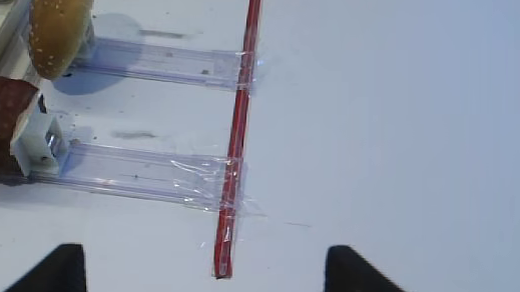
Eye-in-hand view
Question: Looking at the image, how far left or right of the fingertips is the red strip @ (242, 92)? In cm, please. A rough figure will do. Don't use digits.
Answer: three centimetres right

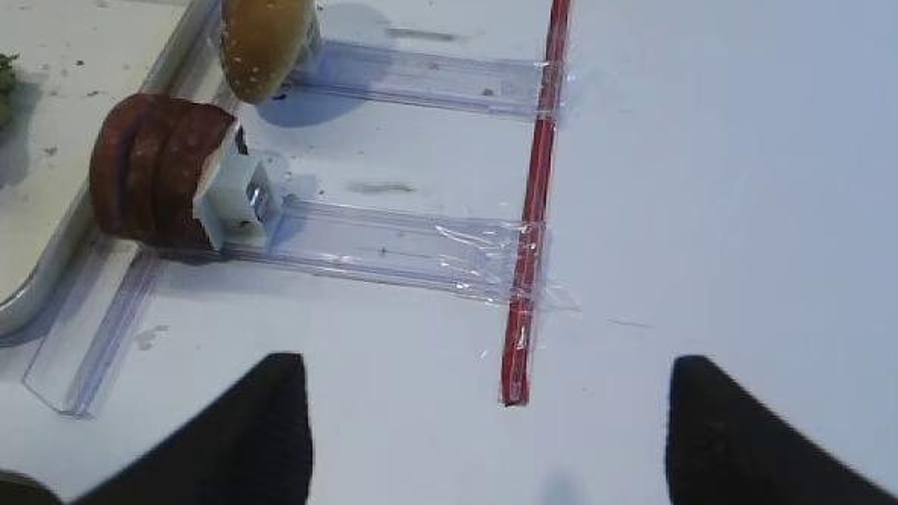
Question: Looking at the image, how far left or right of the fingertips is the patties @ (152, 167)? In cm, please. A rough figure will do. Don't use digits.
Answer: thirteen centimetres left

